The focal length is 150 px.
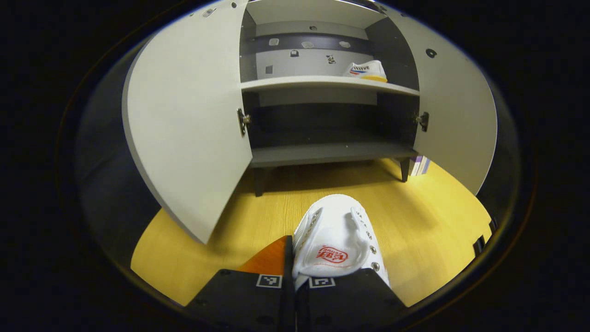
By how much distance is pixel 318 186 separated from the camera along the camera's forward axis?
439 millimetres

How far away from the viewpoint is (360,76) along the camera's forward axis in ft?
0.989

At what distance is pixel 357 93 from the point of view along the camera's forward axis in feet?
1.610

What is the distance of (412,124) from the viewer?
1.035 feet

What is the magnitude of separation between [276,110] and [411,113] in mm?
490

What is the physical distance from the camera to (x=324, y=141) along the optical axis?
0.414 metres

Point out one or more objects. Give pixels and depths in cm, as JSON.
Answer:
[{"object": "cabinet", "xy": [322, 152], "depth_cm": 34.7}]

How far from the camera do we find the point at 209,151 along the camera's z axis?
173 mm

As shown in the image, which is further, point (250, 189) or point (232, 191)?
point (250, 189)

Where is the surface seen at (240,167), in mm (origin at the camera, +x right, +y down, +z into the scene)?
(-104, -1, 275)

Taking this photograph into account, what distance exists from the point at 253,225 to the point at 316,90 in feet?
1.840

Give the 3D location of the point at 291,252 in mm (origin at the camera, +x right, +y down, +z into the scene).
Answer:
(-3, 83, 108)

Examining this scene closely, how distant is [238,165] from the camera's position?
265 mm

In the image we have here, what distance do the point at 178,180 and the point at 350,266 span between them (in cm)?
17.0

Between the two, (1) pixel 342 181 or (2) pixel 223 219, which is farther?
(1) pixel 342 181

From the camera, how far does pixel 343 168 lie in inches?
20.29

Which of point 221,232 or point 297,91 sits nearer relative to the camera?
point 221,232

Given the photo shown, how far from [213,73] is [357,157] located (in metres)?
0.350
